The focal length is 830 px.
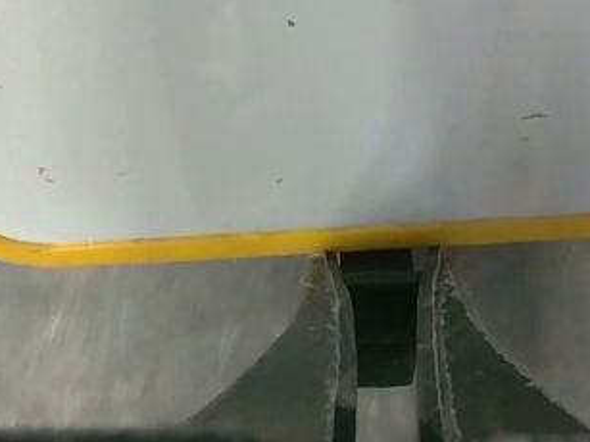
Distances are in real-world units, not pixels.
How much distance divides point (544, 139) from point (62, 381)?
0.122m

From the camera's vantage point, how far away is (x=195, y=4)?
0.106m

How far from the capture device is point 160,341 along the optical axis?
0.612ft

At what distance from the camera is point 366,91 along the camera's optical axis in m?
0.114

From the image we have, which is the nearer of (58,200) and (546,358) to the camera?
(58,200)

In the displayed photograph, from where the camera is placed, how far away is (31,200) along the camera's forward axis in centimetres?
13.4

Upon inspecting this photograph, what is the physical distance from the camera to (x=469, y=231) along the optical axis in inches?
5.28

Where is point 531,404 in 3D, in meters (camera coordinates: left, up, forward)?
(-0.024, -0.018, 0.081)

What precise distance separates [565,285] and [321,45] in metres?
0.092

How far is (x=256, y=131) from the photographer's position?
4.76 inches

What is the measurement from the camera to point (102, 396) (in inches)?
7.49

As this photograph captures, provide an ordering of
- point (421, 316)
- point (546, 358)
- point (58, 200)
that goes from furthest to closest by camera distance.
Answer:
point (546, 358)
point (58, 200)
point (421, 316)

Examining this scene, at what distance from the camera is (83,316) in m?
0.188

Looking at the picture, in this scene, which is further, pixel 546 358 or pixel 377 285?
pixel 546 358

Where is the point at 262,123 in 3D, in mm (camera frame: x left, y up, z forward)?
(4, 14, 120)

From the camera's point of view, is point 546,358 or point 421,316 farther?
point 546,358

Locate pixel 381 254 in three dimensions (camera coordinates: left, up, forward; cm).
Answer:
(-1.5, -0.6, 14.0)

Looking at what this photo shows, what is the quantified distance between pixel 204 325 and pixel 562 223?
85 mm

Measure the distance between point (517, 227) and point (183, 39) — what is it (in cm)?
6.1

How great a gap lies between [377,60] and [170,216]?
0.045 m

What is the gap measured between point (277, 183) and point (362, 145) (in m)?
0.015

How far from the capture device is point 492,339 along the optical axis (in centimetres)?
17.7

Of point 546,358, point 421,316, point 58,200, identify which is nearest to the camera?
point 421,316
